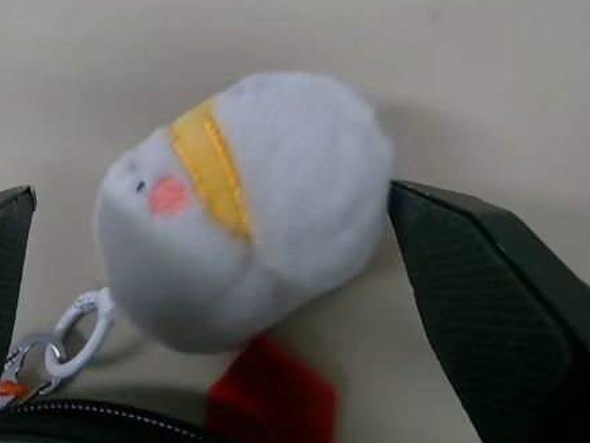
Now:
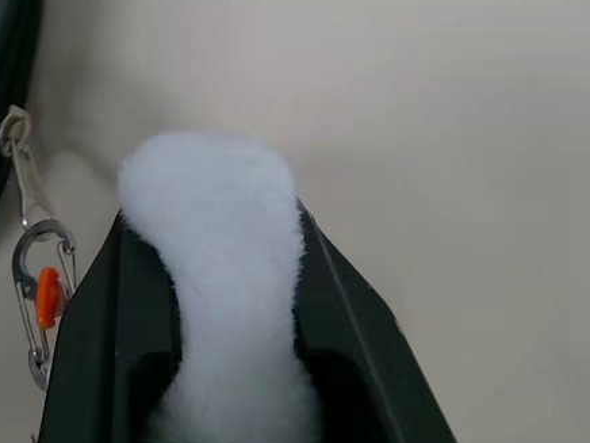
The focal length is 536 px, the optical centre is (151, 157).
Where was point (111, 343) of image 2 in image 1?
on the gripper
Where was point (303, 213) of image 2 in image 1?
on the gripper
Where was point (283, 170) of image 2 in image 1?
moved
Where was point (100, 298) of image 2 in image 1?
on the gripper
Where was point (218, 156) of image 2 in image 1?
moved
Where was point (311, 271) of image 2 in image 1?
on the gripper
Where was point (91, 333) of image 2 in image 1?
on the gripper
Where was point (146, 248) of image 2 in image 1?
on the gripper
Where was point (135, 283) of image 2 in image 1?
on the gripper
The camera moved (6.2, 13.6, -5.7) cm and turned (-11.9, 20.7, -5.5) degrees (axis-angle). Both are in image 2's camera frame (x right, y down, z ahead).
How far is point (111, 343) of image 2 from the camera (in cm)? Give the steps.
Match in image 1: it moves with the camera, so can't triangulate
Depth by eye: about 6.2 cm
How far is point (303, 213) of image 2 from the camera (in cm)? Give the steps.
Match in image 1: it moves with the camera, so can't triangulate
Depth by eye: about 7.6 cm
